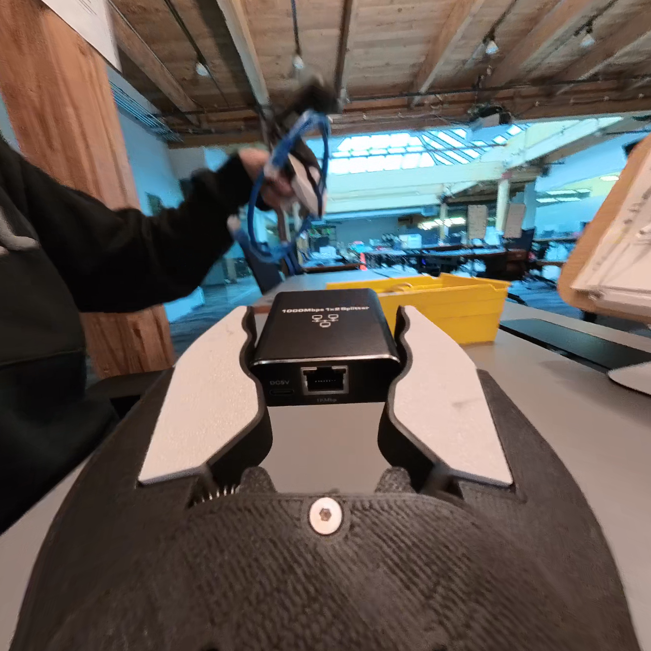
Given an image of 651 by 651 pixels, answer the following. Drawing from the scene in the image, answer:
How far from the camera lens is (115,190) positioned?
2.553ft

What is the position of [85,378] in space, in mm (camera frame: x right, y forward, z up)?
(-308, 352, -68)

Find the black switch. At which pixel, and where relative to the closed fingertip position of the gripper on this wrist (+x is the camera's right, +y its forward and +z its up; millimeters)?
[324,331], offset (-1, -34, -10)

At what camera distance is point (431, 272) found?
4749mm

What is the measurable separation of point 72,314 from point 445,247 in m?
4.52

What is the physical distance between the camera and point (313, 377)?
9.8 centimetres

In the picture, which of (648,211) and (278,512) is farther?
(648,211)

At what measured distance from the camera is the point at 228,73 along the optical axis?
386.5 centimetres

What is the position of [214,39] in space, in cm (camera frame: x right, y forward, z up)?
(-133.6, 327.7, 343.5)

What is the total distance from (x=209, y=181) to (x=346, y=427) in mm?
411

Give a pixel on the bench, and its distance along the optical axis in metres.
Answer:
[563, 405], 0.286 metres

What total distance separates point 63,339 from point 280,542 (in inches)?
15.46

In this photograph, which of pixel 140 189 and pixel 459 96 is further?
pixel 459 96

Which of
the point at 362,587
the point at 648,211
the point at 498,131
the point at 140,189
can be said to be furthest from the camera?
the point at 498,131

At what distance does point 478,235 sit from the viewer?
8.929 feet

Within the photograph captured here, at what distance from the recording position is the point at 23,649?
3.9 centimetres

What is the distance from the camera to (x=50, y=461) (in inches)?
10.44

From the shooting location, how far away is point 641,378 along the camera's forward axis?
31.9 cm

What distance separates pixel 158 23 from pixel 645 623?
4.93 meters
